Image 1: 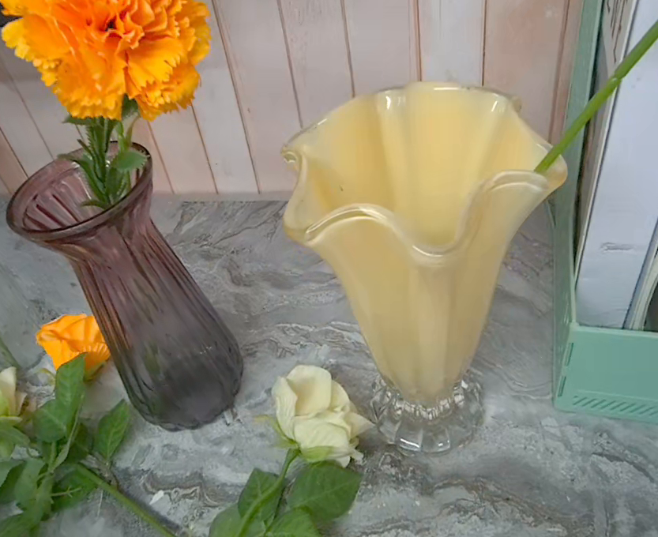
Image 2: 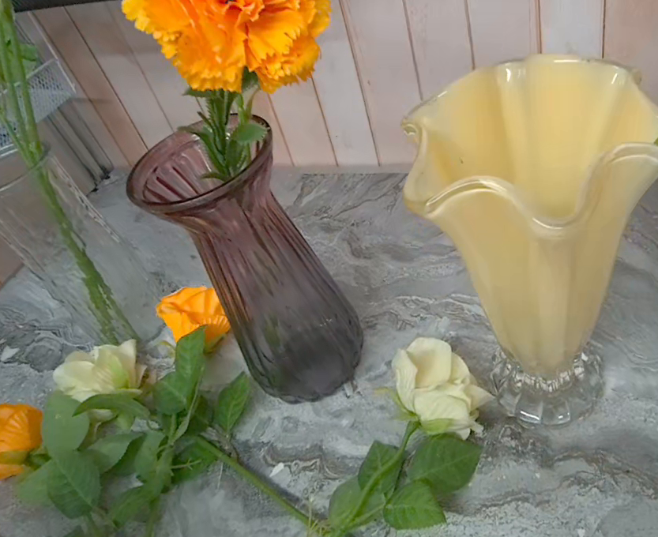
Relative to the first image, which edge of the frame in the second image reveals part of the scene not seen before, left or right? left
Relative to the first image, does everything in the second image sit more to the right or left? right
